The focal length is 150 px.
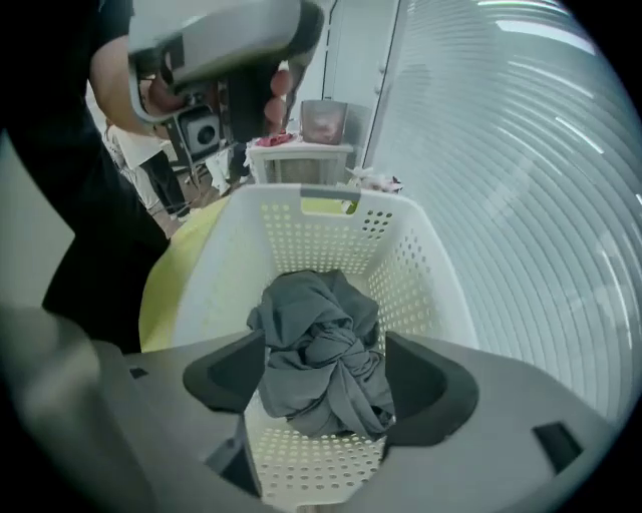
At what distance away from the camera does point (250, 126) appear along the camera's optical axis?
9.9cm

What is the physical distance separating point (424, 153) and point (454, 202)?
0.594 ft

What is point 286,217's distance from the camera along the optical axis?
0.701 feet

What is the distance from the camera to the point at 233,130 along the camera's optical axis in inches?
3.88

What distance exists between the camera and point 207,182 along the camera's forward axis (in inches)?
72.48

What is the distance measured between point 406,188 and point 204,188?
2.49 metres

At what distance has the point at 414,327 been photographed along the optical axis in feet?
0.58

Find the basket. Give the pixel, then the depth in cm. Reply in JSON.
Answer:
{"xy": [421, 272], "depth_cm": 17.6}

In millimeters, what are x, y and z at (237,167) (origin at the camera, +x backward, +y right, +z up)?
(-1662, -1110, 1144)

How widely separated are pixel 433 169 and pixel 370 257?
0.33 meters

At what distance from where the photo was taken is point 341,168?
885 millimetres

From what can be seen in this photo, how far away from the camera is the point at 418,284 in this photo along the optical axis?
0.590ft

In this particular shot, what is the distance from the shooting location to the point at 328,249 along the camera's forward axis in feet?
0.87

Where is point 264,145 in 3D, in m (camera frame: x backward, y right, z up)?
(-0.720, -0.330, 0.624)

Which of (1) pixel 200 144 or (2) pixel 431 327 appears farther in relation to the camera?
(2) pixel 431 327

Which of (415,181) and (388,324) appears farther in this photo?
(415,181)

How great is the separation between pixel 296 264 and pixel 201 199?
7.140ft

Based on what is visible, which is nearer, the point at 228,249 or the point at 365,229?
the point at 228,249
